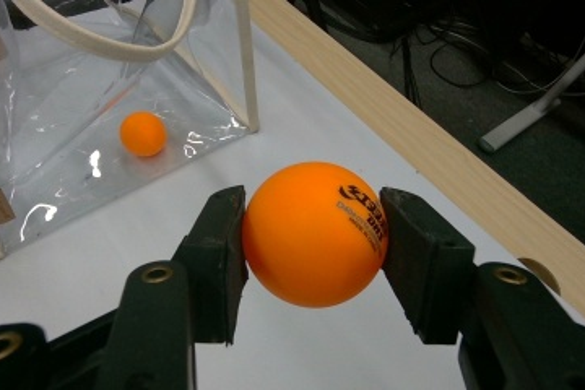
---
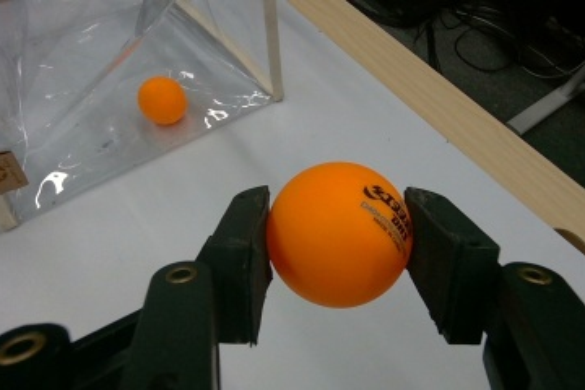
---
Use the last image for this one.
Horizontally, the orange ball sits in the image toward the left.
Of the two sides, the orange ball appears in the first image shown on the left.
